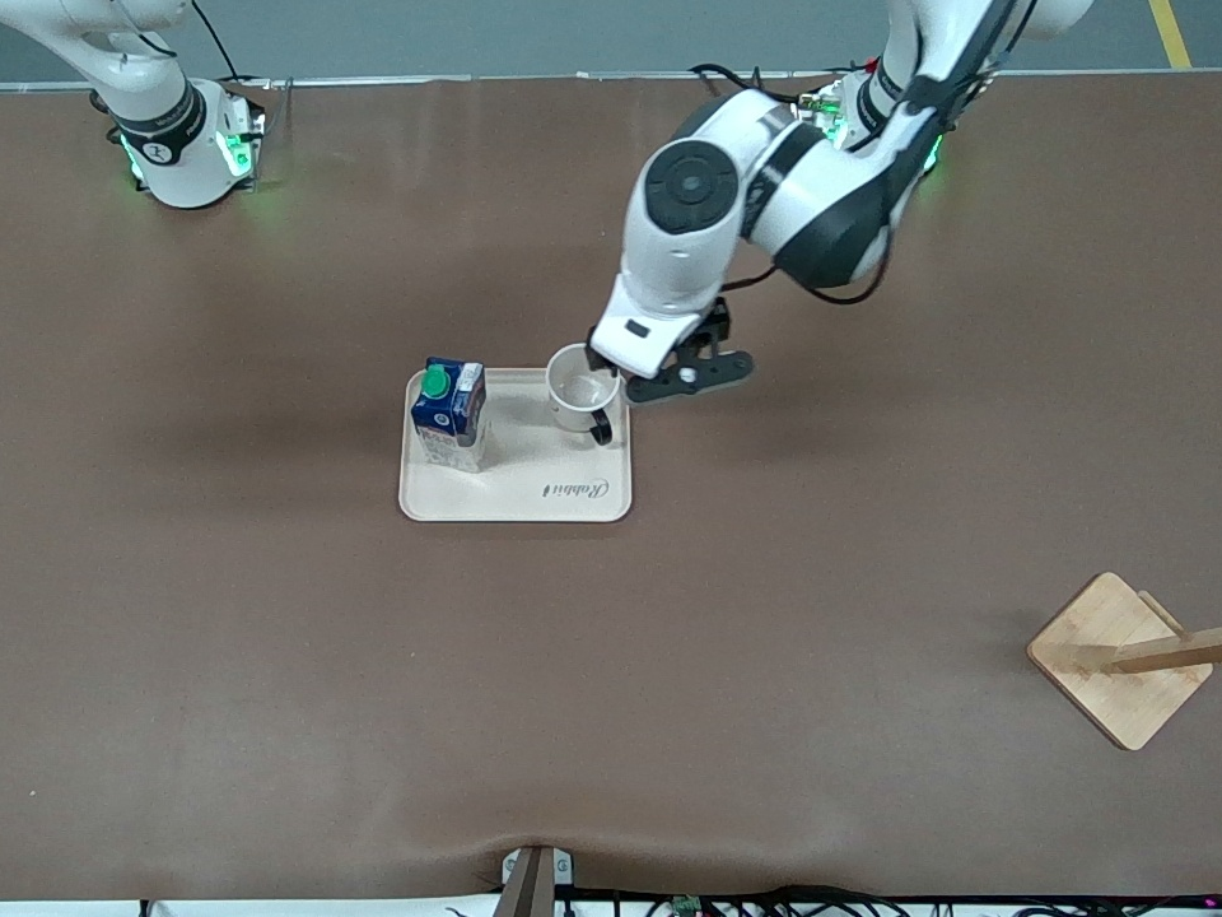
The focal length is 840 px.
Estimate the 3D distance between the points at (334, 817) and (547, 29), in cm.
221.7
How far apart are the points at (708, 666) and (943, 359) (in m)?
0.548
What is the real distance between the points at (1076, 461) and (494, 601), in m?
0.794
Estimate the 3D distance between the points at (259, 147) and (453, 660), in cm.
86.8
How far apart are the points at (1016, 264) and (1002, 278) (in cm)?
3.6
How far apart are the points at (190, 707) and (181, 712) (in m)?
0.012
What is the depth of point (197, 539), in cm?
110.4
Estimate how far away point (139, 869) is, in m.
0.962
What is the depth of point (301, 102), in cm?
134.9
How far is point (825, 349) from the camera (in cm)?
117.7
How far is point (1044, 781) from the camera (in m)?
0.978
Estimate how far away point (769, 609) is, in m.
1.053
